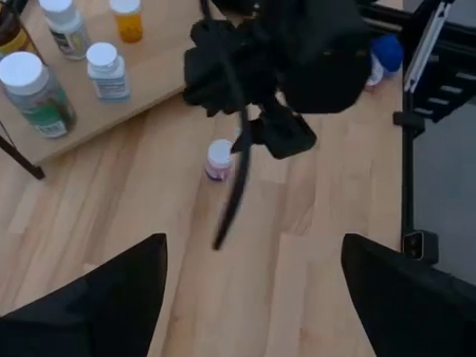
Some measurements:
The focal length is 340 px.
Hey, how wide's the cap at pixel [22, 73]? Answer: ~2.0 inches
Hey, how wide's the white-capped bottle at pixel [107, 76]? Answer: ~1.8 inches
Please compare the white-capped bottle at pixel [107, 76] and the cap at pixel [22, 73] and say which is nearer to the camera. Answer: the cap
From end to end, how long is the white-capped bottle at pixel [107, 76]? Answer: ~3.3 inches
